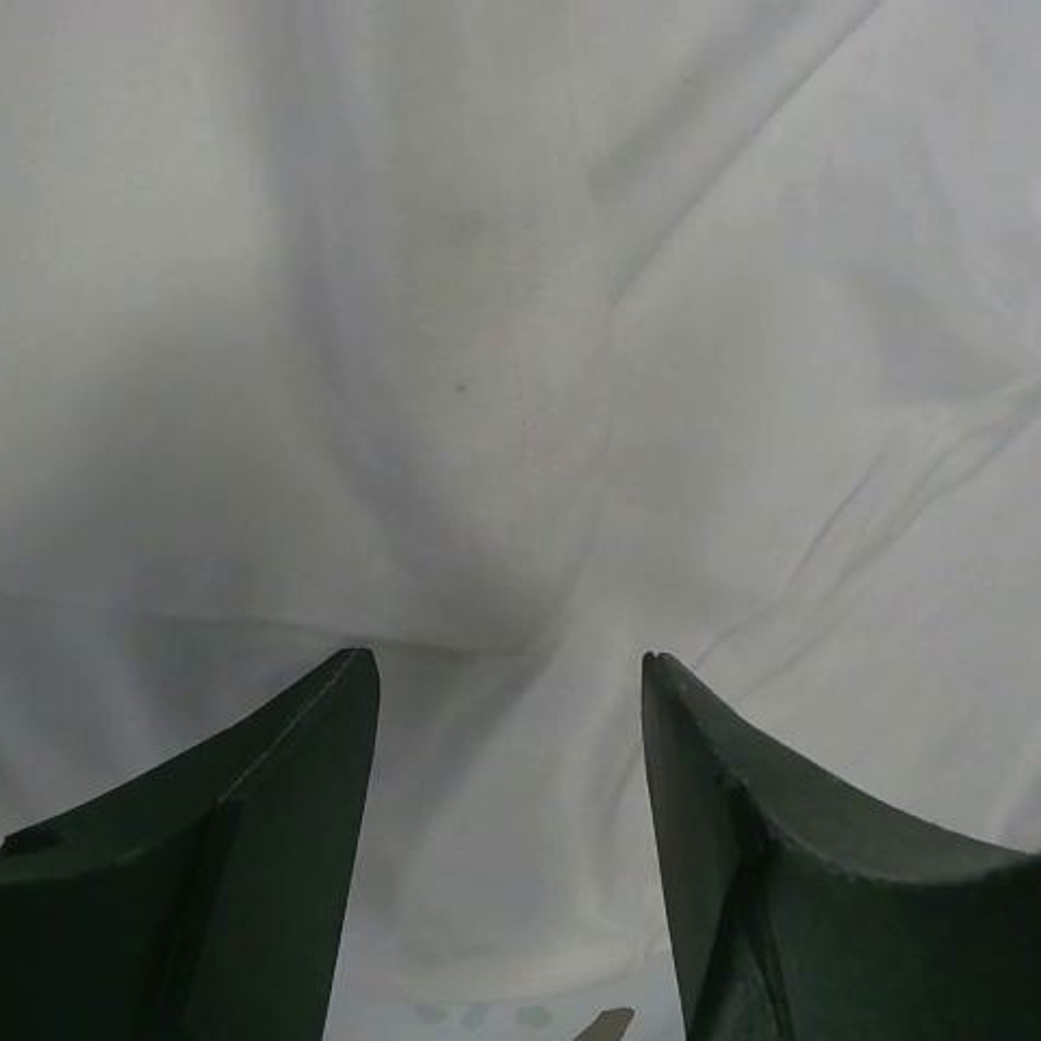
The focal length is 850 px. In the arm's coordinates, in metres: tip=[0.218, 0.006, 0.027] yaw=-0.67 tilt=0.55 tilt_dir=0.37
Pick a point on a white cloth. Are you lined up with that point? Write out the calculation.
White cloth: pixel (519, 345)
Spot straight below the gripper: (481, 617)
Gap right in the image ≈ 0.007 m
Gap up in the image ≈ 0.052 m
Image right, in the arm's axes = (cos(yaw), sin(yaw)) = (cos(-0.67), sin(-0.67)) = (0.784, -0.621)
Image up, in the arm's axes = (-sin(yaw), cos(yaw)) = (0.621, 0.784)
Move = gap right × image right + gap up × image up = 0.007 × (0.784, -0.621) + 0.052 × (0.621, 0.784) = (0.038, 0.036) m
Goal = tip + move = (0.218, 0.006) + (0.038, 0.036) = (0.256, 0.042) m
Distance to move = √(0.038² + 0.036²) = 0.052 m
Lined up (within 0.02 m)? 0.052 ≥ 0.02, so no
